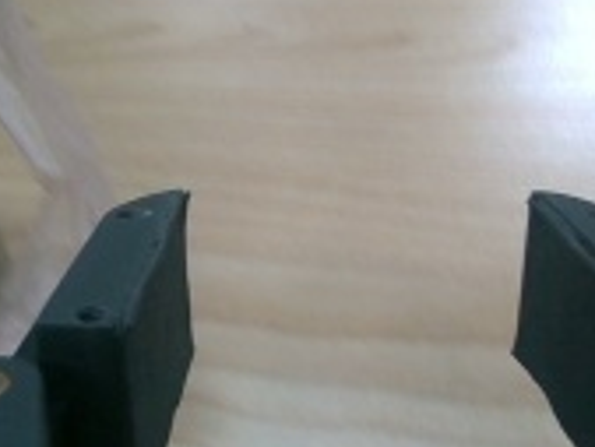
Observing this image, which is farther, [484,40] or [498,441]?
[484,40]

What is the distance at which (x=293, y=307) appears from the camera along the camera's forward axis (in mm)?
177

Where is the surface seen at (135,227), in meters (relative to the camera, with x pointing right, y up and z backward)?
(-0.020, 0.000, -0.092)

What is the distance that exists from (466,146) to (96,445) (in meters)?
0.153

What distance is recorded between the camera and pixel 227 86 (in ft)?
0.773

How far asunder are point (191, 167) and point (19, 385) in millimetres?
149

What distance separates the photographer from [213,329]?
0.580 feet

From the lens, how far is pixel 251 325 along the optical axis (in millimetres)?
176

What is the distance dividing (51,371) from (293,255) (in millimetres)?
118

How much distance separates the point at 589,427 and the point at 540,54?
16.5 cm

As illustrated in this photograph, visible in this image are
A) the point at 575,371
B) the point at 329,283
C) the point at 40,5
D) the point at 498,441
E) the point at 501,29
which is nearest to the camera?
the point at 575,371

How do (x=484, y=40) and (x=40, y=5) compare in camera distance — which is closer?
(x=484, y=40)

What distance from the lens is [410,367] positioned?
0.164 metres

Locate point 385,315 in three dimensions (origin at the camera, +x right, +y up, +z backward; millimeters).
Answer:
(20, -20, -173)

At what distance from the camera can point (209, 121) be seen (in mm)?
226

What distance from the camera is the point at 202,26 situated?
26.0 cm

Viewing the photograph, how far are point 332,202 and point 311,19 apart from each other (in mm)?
84

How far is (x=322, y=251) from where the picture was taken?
187 millimetres

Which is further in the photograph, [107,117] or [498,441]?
[107,117]

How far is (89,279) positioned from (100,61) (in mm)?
188

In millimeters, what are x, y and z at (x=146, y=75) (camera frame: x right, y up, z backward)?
(-49, 48, -245)

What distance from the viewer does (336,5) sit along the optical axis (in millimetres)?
258

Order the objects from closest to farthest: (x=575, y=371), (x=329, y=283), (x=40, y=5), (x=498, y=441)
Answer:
(x=575, y=371), (x=498, y=441), (x=329, y=283), (x=40, y=5)
